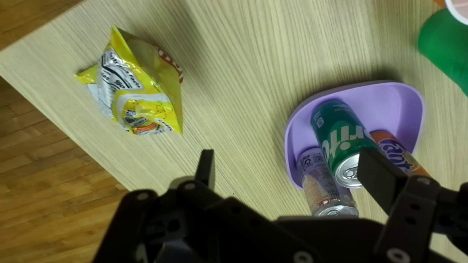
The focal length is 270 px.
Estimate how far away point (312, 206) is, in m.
0.34
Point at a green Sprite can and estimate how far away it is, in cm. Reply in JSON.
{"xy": [336, 135], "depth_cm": 30.6}
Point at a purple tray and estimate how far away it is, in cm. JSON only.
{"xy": [393, 105], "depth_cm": 35.9}
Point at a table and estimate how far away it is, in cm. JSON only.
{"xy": [234, 73], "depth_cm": 32.7}
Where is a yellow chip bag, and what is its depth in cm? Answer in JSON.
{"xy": [143, 87], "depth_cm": 24.6}
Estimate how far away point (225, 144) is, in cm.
39.3
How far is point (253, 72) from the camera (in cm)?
32.8
